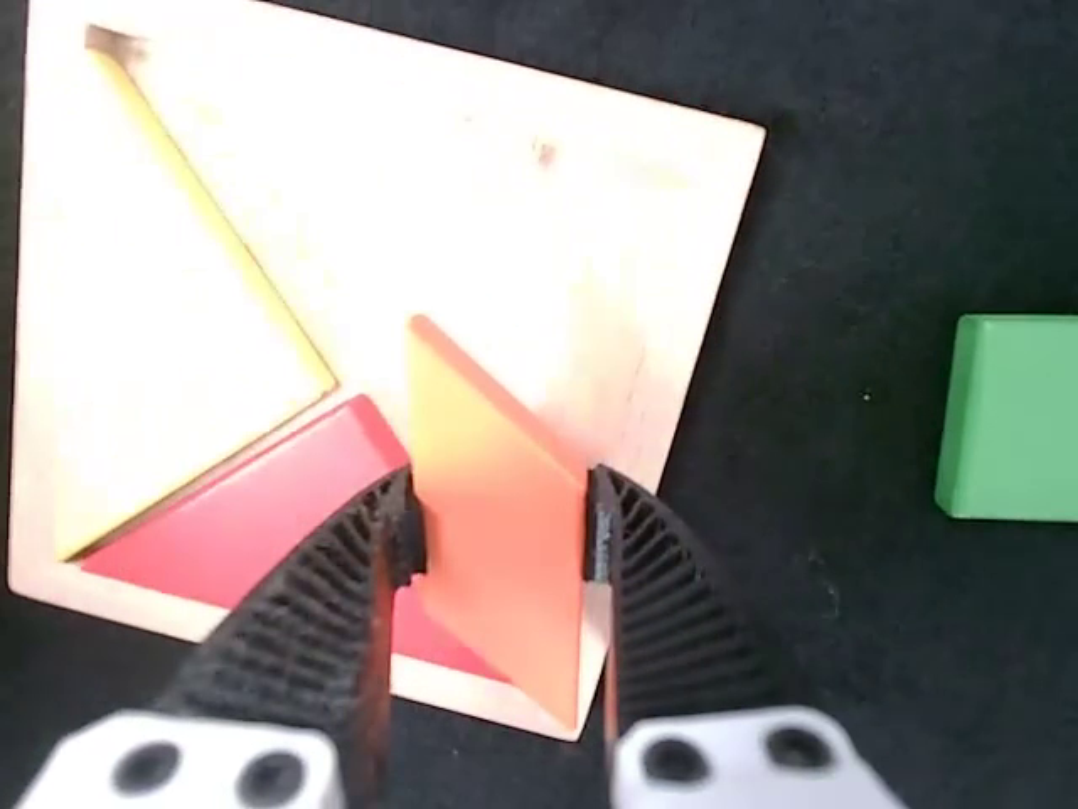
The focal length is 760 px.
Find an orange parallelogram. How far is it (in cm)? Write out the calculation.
Position in the image: (499, 504)
Edges: (425, 523), (585, 520)
Span in pixels = sqrt((585 - 425)**2 + (523 - 520)**2) = 160 px
True span ~ 2.8 cm
Depth = focal length * true span / span in pixels = 760 * 2.8 / 160 = 13.3 cm
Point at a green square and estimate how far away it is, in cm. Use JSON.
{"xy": [1011, 418], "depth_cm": 13.2}
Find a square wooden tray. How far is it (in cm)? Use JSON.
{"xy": [506, 187], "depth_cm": 13.3}
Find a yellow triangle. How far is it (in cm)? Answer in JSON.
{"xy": [152, 322], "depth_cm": 14.4}
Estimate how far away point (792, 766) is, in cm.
7.4
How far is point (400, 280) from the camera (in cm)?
13.8
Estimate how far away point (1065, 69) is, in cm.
12.5
